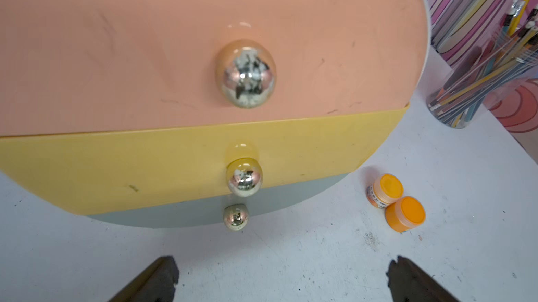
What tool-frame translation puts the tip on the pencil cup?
I'd say 31.7 cm to the right, 2.5 cm up and 28.6 cm forward.
